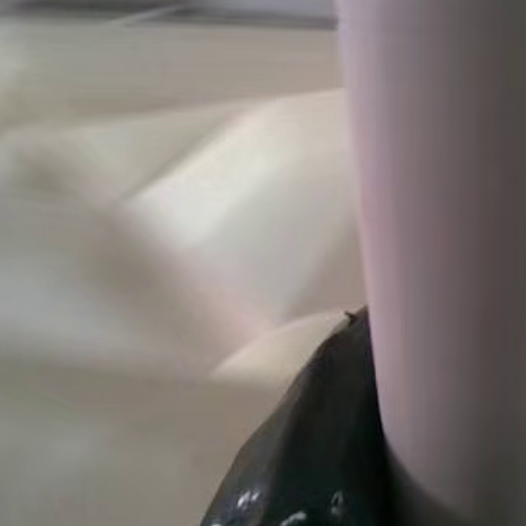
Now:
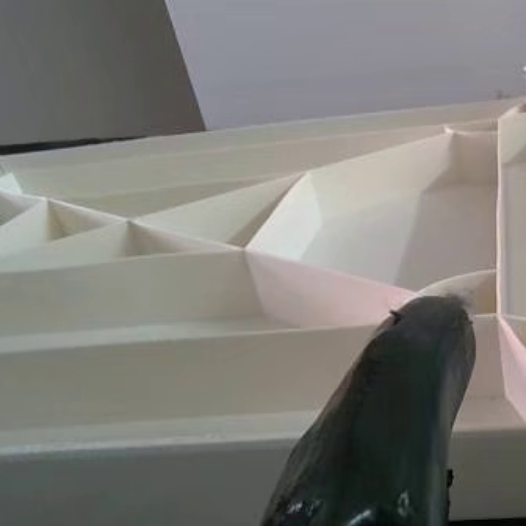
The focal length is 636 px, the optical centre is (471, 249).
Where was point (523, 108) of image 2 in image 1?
hidden
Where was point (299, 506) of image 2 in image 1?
on the gripper
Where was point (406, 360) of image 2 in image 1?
on the gripper
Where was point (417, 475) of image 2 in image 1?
on the gripper
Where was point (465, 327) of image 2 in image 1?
on the gripper
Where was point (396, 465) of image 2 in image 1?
on the gripper
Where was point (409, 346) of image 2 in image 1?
on the gripper
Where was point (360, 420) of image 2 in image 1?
on the gripper
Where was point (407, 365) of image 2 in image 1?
on the gripper
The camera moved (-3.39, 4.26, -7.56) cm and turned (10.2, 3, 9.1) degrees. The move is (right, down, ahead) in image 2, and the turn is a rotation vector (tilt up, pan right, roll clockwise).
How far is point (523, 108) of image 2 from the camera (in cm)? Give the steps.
In image 1: hidden, so can't triangulate
Depth by eye ≈ 37.3 cm
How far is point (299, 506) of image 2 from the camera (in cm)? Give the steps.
In image 1: it moves with the camera, so can't triangulate
Depth by eye ≈ 6.0 cm
